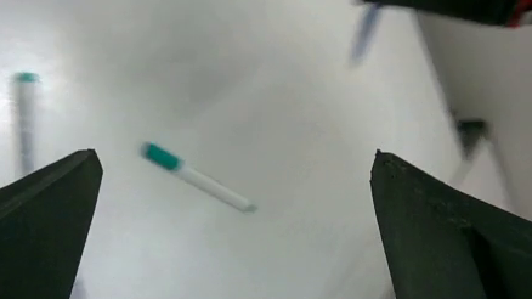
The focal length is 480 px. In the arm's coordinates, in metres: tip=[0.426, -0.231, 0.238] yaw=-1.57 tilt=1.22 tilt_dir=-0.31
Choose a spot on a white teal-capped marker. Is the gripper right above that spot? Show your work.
White teal-capped marker: at (165, 159)
Spot straight below the gripper: (26, 192)
Gap right in the picture ≈ 0.103 m
Gap up in the picture ≈ 0.029 m
Picture right, in the arm's axes = (cos(yaw), sin(yaw)) = (cos(-1.57), sin(-1.57)) = (0.001, -1.000)
Picture up, in the arm's axes = (-sin(yaw), cos(yaw)) = (1.000, 0.001)
Move = gap right × picture right + gap up × picture up = 0.103 × (0.001, -1.000) + 0.029 × (1.000, 0.001) = (0.029, -0.103) m
Target = tip + move = (0.426, -0.231) + (0.029, -0.103) = (0.455, -0.334) m
Length of the move = √(0.029² + (-0.103)²) = 0.107 m
Lined up (within 0.02 m)? 0.107 ≥ 0.02, so no
